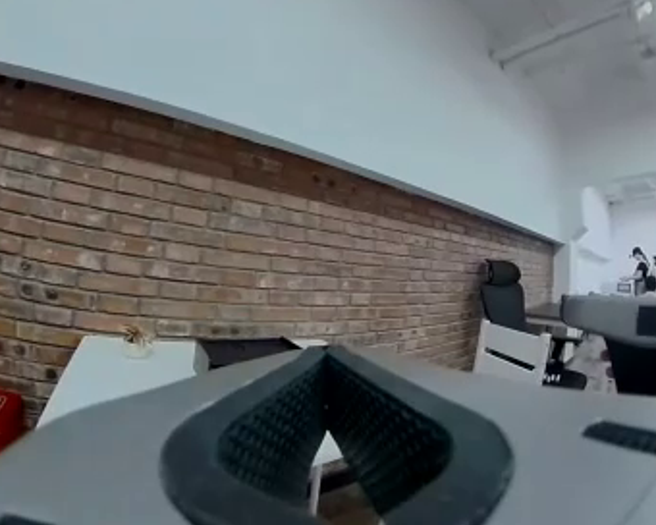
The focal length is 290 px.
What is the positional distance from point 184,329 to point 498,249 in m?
2.041

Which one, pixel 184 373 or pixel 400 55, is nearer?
pixel 184 373

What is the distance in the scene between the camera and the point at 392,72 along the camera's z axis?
112.5cm

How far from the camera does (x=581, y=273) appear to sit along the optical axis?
2.884 metres

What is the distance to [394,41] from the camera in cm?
113.2

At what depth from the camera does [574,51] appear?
1.748 meters

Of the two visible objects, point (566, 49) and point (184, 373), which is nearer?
point (184, 373)

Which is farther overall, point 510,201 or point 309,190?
point 510,201

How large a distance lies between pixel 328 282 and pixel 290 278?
0.554ft

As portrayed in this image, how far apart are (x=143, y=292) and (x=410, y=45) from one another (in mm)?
1606

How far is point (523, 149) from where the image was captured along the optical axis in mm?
2022

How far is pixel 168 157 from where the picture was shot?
78.6cm

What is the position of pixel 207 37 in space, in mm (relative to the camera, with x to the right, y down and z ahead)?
(-374, -671, 672)

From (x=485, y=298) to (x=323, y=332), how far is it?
1.057m

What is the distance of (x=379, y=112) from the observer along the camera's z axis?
3.555 feet

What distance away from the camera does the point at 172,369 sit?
65.4 cm

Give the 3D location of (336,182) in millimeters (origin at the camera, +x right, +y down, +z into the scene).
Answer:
(37, -323, 1144)

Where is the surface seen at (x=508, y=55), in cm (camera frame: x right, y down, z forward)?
(146.9, -156.0, 170.4)

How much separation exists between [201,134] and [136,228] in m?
0.367

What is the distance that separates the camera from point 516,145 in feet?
6.311

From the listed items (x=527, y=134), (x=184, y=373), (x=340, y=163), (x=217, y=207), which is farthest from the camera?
(x=527, y=134)

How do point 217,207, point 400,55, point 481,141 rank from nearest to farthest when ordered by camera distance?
point 217,207, point 400,55, point 481,141

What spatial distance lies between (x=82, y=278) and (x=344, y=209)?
0.948 m
